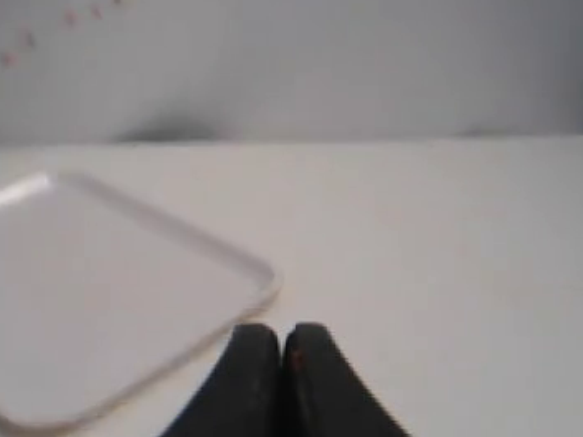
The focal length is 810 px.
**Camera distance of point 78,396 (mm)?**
Along the camera's viewing axis, point 78,396 is 444 mm out.

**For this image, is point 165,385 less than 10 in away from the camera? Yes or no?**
no

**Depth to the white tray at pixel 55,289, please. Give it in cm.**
The white tray at pixel 55,289 is at a depth of 53.7 cm.

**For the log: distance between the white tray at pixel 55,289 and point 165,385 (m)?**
The white tray at pixel 55,289 and point 165,385 sit about 0.128 m from each other.

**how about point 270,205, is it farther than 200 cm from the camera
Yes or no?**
no

